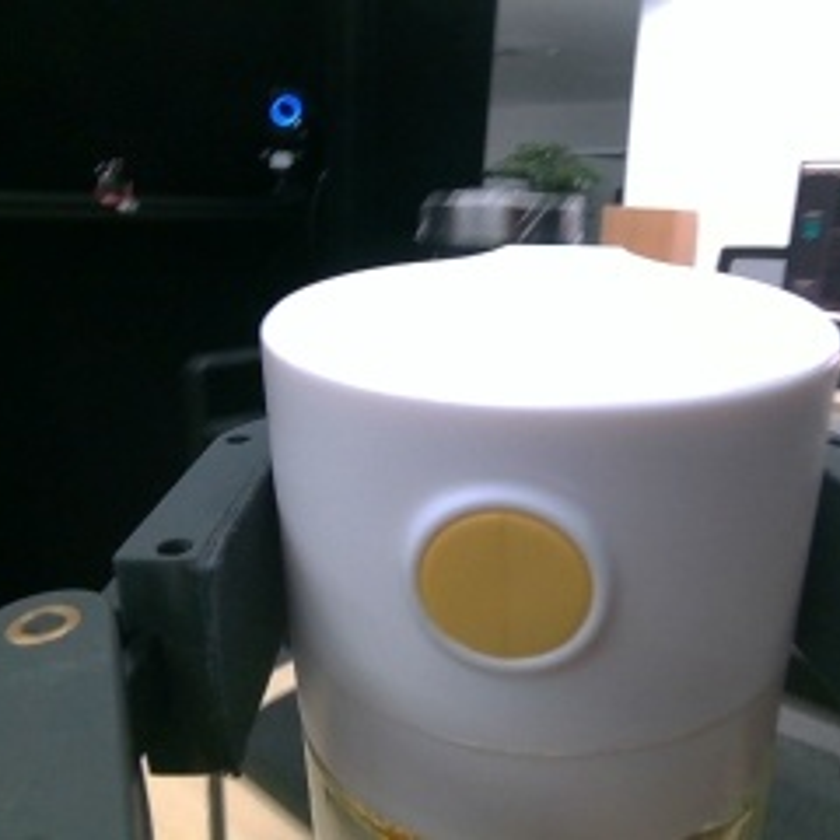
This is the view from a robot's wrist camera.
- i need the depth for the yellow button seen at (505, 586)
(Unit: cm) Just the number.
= 6.8
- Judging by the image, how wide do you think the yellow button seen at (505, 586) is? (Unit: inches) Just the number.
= 0.6
